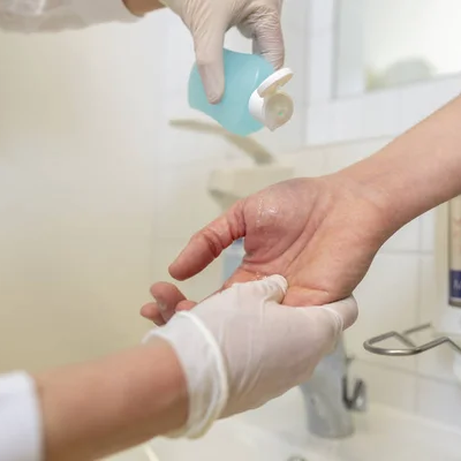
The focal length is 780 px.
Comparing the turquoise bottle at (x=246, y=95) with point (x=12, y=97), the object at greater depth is point (x=12, y=97).
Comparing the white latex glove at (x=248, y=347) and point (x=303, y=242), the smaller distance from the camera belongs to the white latex glove at (x=248, y=347).
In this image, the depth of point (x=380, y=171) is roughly 0.648 meters.
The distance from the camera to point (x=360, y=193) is 0.644 meters.
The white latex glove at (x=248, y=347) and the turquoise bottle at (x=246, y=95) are 0.251 meters apart.
